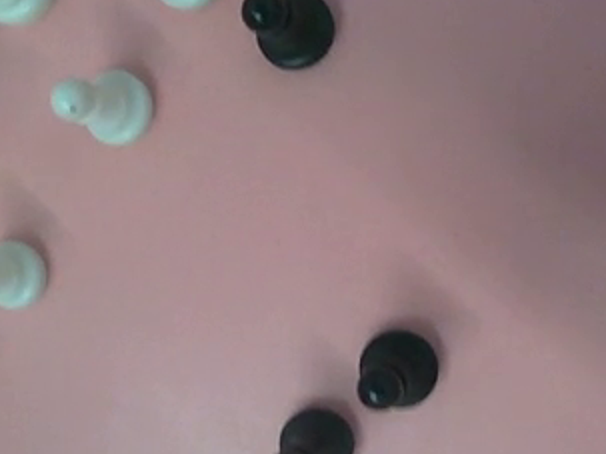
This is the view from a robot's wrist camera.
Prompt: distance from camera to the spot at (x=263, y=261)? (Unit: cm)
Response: 16.5

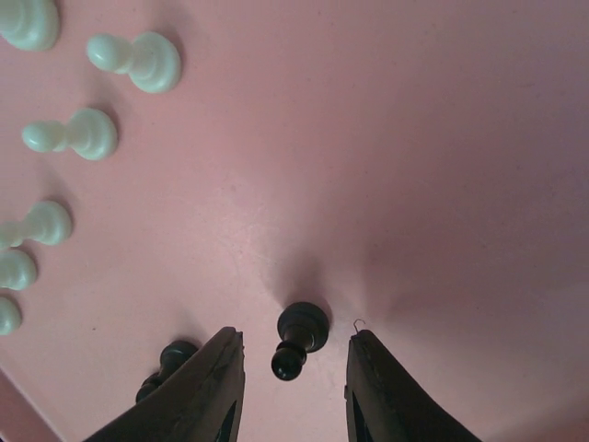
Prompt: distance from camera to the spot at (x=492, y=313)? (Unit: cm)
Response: 9.5

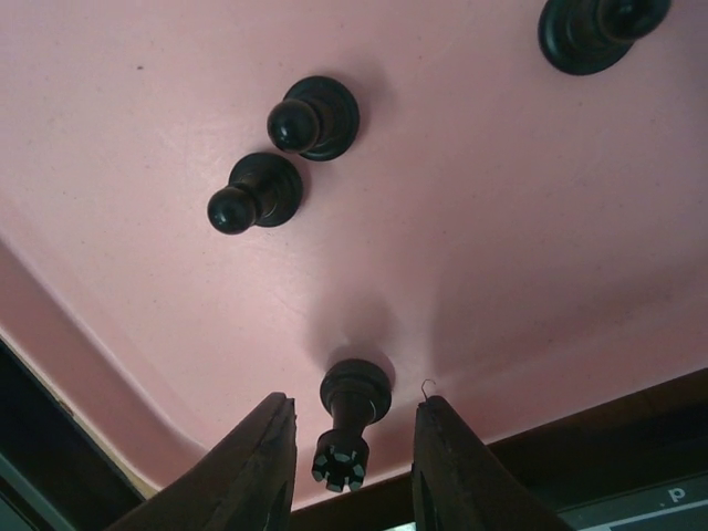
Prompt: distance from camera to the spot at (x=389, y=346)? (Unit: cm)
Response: 10.3

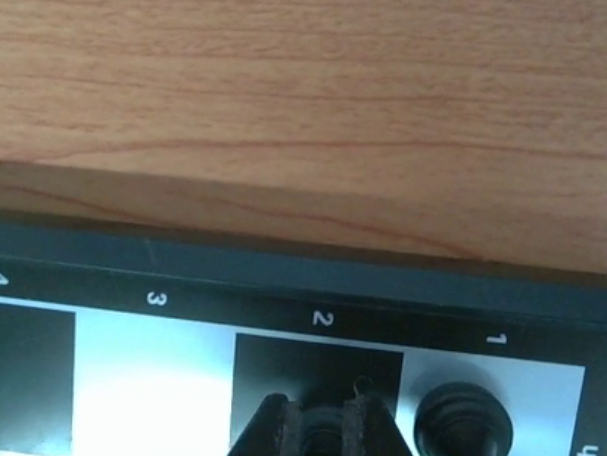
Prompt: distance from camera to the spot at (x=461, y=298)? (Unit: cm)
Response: 10.4

